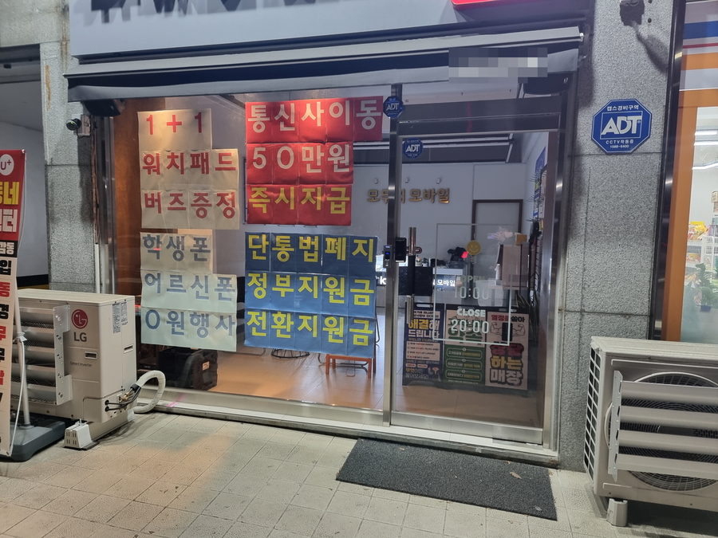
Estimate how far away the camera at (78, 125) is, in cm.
366.4
